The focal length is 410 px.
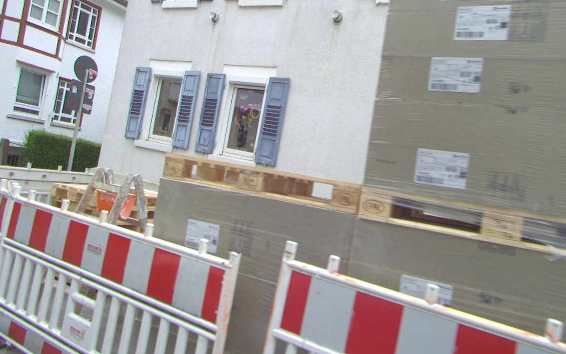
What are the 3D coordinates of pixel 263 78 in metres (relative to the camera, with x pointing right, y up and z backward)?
(-0.37, 1.76, -7.49)

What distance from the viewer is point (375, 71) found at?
21.1 feet

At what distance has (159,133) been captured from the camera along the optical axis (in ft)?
30.3

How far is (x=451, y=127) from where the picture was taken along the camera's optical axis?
1.75m

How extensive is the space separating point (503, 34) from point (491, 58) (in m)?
0.11

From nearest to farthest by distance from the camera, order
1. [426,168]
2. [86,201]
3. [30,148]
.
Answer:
1. [426,168]
2. [86,201]
3. [30,148]

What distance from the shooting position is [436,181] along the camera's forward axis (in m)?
1.81

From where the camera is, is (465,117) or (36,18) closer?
(465,117)

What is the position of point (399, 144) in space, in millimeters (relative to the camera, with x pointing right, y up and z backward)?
(537, 148, -1876)

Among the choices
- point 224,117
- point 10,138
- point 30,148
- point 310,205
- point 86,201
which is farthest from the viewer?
point 10,138

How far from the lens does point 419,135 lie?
72.2 inches

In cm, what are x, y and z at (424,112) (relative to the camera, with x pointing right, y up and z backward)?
(64, 28, -181)

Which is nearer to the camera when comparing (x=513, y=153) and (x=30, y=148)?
(x=513, y=153)

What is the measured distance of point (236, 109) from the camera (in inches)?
317

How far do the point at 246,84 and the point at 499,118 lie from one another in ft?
20.7

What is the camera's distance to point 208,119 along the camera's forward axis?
798cm

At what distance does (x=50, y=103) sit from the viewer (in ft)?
48.2

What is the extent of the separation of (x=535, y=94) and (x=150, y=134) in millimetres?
8314

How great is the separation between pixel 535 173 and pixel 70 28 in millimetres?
17088

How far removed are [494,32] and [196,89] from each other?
7.05 m

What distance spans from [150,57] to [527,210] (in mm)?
8653

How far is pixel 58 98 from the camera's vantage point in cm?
1523

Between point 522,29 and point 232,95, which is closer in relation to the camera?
point 522,29
